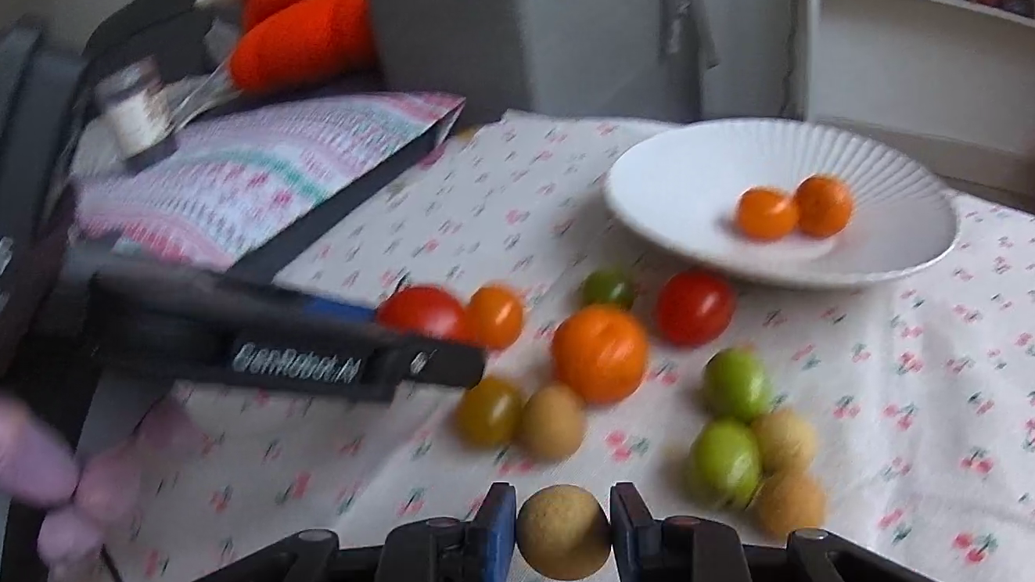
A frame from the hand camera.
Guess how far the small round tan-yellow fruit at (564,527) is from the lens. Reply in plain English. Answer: Seen from the camera, the small round tan-yellow fruit at (564,527) lies at a depth of 5.2 inches.
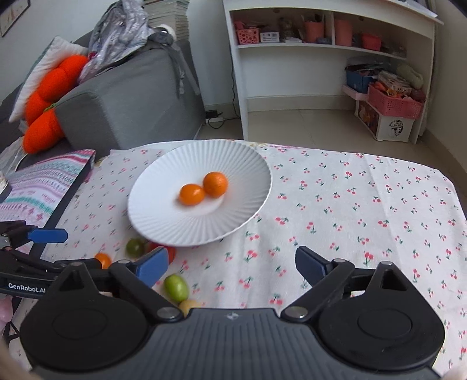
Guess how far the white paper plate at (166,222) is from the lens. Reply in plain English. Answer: Seen from the camera, the white paper plate at (166,222) lies at a depth of 11.1 inches.
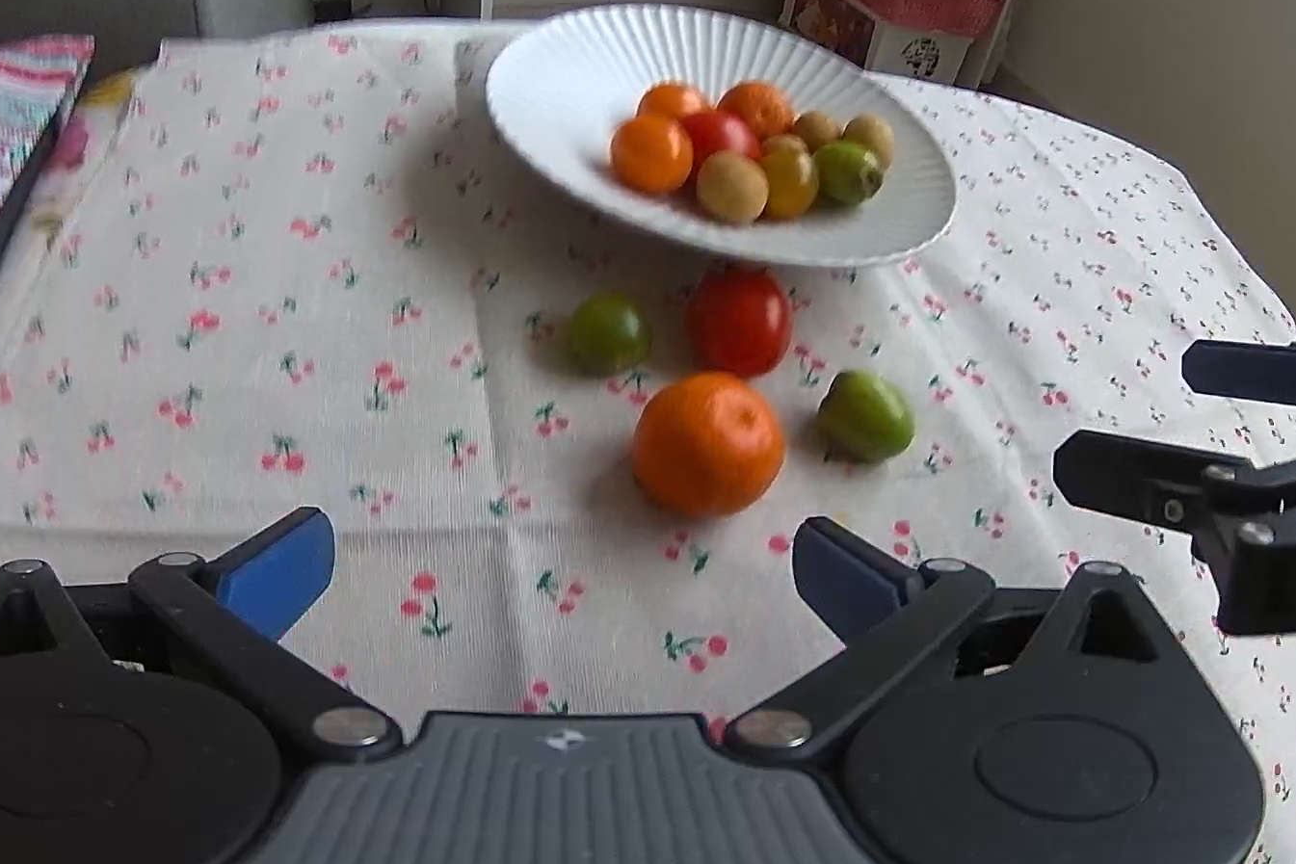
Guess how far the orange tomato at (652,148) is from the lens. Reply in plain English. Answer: Seen from the camera, the orange tomato at (652,148) lies at a depth of 10.3 inches.
